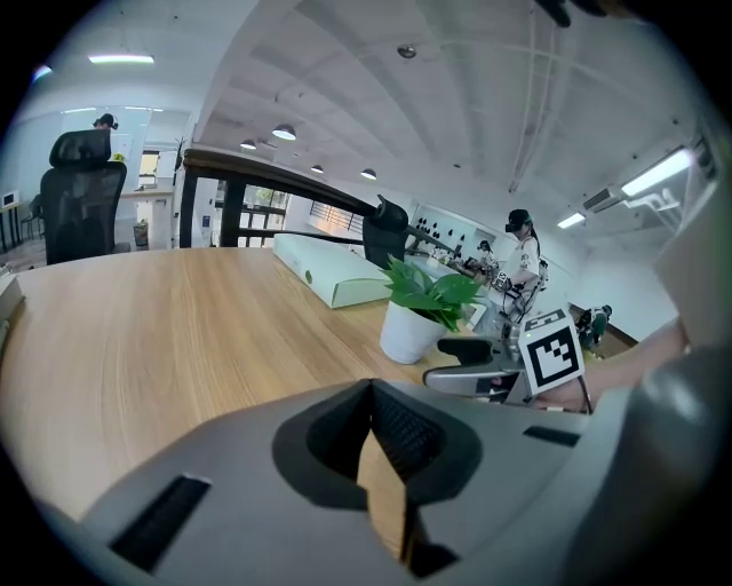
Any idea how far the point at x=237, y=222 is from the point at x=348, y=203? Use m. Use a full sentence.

As the crow flies, the point at x=237, y=222 to the point at x=348, y=203 is 0.518m.

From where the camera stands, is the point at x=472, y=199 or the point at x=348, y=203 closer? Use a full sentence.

For the point at x=472, y=199 versus the point at x=348, y=203, closer to the camera is the point at x=348, y=203.

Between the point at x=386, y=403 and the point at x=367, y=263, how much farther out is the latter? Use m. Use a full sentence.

The difference in camera distance, the point at x=367, y=263 minus the point at x=386, y=403, is 0.415m.

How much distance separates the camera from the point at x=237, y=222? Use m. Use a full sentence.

The camera depth at the point at x=237, y=222 is 0.476m.

